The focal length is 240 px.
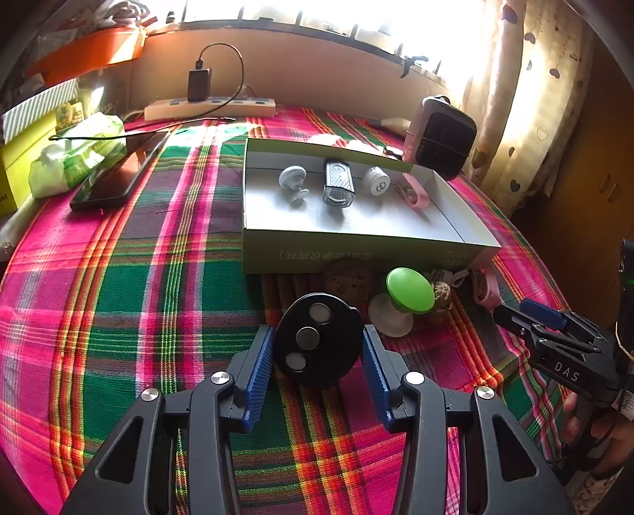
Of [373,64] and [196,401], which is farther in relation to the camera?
[373,64]

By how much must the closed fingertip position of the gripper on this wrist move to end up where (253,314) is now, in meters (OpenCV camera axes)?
(-0.036, -0.009, 0.003)

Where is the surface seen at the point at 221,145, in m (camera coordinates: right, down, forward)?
(-0.119, -0.155, 0.261)

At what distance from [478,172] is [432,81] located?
0.309 metres

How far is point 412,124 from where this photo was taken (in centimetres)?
31.4

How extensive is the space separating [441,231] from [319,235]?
0.585 feet

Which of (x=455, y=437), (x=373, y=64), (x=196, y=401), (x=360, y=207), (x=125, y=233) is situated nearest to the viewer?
(x=196, y=401)

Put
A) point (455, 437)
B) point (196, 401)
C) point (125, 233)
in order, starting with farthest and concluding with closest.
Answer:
point (125, 233), point (455, 437), point (196, 401)

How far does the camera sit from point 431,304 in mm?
129

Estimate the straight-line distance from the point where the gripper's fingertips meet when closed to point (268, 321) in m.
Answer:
0.028

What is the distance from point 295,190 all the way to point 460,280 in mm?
173

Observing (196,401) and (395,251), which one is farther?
(395,251)

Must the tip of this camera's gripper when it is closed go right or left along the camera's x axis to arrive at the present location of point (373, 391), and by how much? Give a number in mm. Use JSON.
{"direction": "right", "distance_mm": 22}

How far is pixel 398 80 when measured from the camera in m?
0.478

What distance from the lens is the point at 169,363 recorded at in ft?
0.333

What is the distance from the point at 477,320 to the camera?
0.566ft

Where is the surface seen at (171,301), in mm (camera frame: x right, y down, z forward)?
(-85, 19, 124)

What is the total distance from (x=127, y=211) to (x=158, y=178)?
0.183 feet

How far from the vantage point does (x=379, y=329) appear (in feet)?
0.476

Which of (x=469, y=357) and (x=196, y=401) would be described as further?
(x=469, y=357)

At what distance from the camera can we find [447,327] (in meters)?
0.160

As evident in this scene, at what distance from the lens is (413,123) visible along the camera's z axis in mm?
313

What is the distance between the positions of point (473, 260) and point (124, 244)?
29.3 cm

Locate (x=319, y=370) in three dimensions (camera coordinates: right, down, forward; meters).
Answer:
(0.001, 0.047, 0.107)

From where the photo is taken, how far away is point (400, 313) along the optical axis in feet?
0.485

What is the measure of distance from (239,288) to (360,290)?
0.072m

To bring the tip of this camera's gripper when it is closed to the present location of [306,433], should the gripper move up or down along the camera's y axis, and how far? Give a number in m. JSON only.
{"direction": "down", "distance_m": 0.043}
